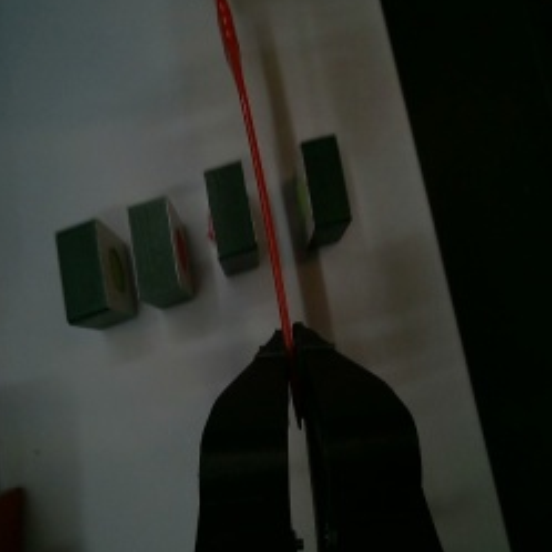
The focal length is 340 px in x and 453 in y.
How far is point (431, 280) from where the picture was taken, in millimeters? 185 millimeters
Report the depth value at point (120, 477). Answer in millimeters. 171 millimeters
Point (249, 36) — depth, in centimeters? 20.2 centimeters
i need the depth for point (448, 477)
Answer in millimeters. 173 millimeters
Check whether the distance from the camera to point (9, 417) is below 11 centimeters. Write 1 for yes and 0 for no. 0
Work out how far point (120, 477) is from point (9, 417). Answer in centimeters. 6.3 centimeters
